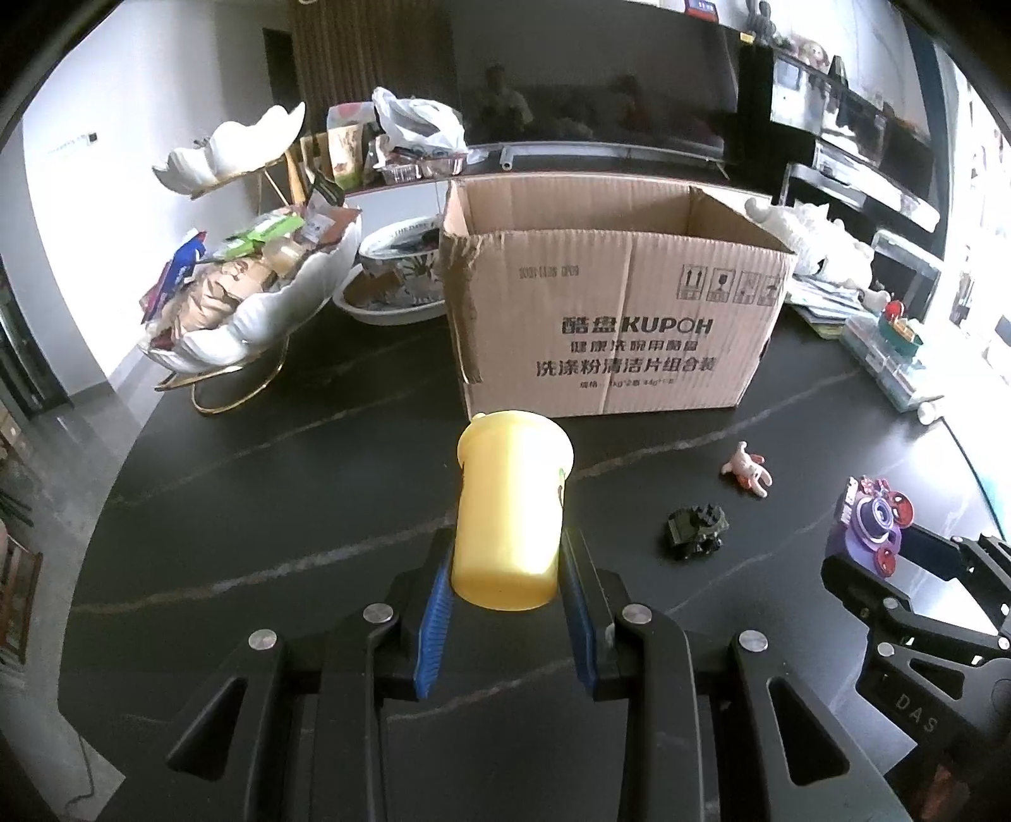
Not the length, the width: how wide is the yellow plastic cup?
3.1 centimeters
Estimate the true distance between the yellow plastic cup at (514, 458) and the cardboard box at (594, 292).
13.8 centimeters
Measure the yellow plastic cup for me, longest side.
6.2 centimeters
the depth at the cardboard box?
21.1 centimeters
